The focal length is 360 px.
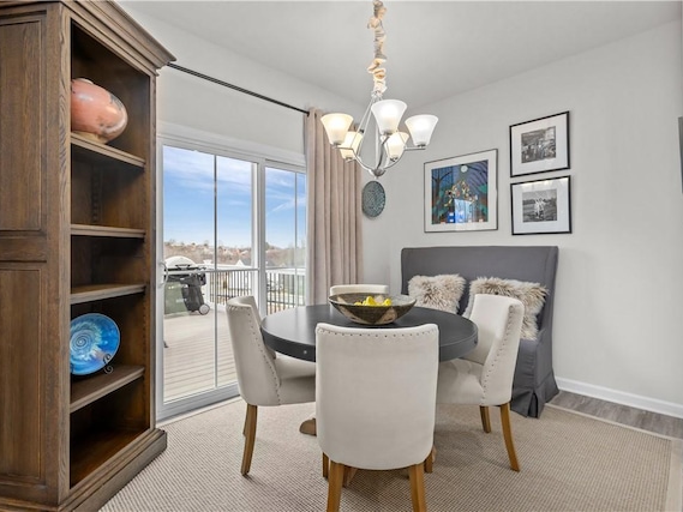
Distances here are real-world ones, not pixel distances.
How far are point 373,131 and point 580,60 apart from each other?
75.8 inches

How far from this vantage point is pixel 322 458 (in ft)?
6.69

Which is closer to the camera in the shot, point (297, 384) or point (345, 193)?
point (297, 384)

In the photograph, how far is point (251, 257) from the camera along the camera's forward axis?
10.2 ft

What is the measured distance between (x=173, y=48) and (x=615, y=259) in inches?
144

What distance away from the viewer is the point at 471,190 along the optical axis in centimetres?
370

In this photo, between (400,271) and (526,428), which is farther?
(400,271)

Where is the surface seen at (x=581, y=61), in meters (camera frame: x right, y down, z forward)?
(1.95, -1.59, 3.06)

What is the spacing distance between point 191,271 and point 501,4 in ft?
9.16

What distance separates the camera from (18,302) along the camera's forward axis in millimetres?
1477

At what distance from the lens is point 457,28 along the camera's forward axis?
2.64m

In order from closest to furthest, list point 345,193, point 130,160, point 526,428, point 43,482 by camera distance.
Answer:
point 43,482 < point 130,160 < point 526,428 < point 345,193

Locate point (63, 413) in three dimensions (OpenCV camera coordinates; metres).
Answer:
(-1.17, 0.66, 1.47)

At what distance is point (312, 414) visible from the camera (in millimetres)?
2641

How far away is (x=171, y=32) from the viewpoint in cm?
252

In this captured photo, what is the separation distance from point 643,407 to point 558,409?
0.62m

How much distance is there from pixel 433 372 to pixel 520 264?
2.22 metres

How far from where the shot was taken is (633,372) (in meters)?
2.85

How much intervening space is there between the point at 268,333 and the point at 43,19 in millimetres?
1637

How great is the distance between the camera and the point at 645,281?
2.79 meters

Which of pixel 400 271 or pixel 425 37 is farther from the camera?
pixel 400 271

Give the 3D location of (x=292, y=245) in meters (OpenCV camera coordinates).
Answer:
(-0.47, -0.10, 3.41)

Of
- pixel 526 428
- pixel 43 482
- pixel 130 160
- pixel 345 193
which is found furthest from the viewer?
pixel 345 193
